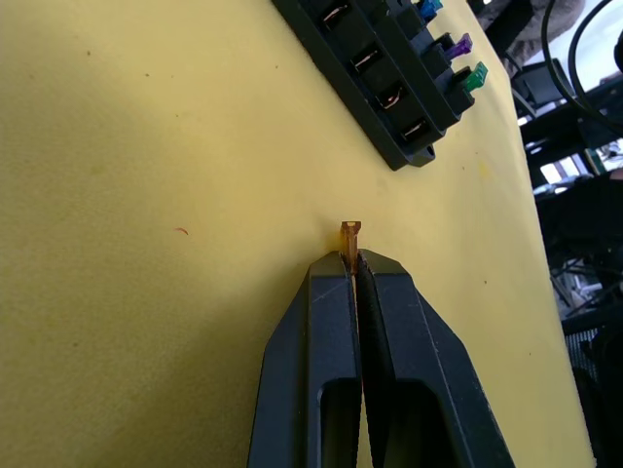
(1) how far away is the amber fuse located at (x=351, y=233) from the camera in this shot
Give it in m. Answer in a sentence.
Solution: Relative to the camera, the amber fuse located at (x=351, y=233) sits at a depth of 0.106 m.
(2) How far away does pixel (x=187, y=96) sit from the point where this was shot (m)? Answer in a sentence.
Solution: In camera coordinates, pixel (x=187, y=96) has a depth of 0.093 m.
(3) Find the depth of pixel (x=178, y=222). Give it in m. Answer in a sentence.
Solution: The range from the camera to pixel (x=178, y=222) is 0.079 m.
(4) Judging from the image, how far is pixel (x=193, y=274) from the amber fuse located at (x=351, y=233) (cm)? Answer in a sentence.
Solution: distance from pixel (x=193, y=274) to the amber fuse located at (x=351, y=233) is roughly 4.6 cm
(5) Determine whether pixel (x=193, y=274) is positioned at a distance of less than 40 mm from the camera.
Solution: No.
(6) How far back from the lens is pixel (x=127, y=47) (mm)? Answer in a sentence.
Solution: The camera sees pixel (x=127, y=47) at a depth of 86 mm.
